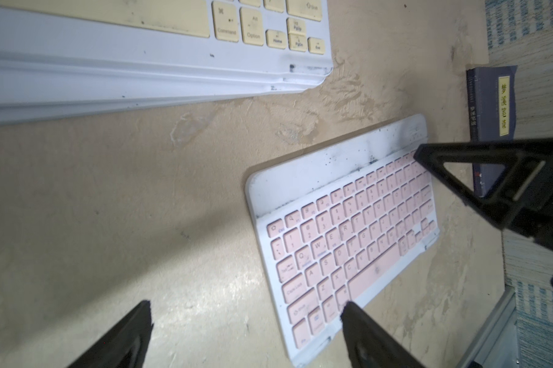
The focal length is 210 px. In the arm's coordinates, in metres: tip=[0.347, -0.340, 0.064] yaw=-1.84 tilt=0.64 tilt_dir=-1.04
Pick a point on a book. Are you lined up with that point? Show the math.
Book: at (490, 82)
Spot straight below the gripper: (220, 260)
Error right in the image ≈ 0.404 m
Error up in the image ≈ 0.175 m
Image right, in the arm's axes = (cos(yaw), sin(yaw)) = (cos(-1.84), sin(-1.84)) = (-0.266, -0.964)
Image up, in the arm's axes = (-sin(yaw), cos(yaw)) = (0.964, -0.266)
Move = error right * image right + error up * image up = 0.404 * (-0.266, -0.964) + 0.175 * (0.964, -0.266) = (0.061, -0.436) m
Target = tip + move = (0.347, -0.340) + (0.061, -0.436) = (0.408, -0.776) m
Length of the move = sqrt(0.061^2 + (-0.436)^2) = 0.440 m
Lined up (within 0.02 m)? 0.440 >= 0.02, so no
